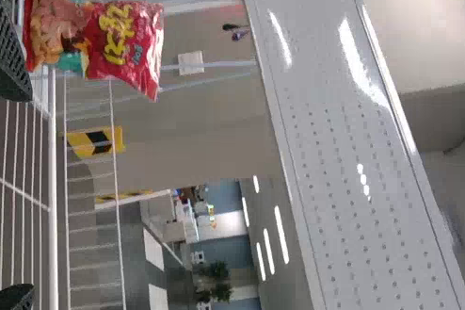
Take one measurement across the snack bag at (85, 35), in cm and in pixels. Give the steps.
Actual size ≈ 20.2 cm
Opposite edges: (24, 21), (160, 53)
Size in pixels = √((160 - 24)² + (53 - 21)²) = 140 px
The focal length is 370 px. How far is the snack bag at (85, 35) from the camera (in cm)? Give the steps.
Distance = focal length × actual size / size in pixels = 370 × 20.2 / 140 = 53.4 cm
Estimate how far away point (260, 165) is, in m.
2.210
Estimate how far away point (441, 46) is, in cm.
167.0
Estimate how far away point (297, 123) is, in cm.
55.1
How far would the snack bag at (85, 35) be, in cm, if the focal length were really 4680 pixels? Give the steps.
Distance = focal length × actual size / size in pixels = 4680 × 20.2 / 140 = 675.3 cm
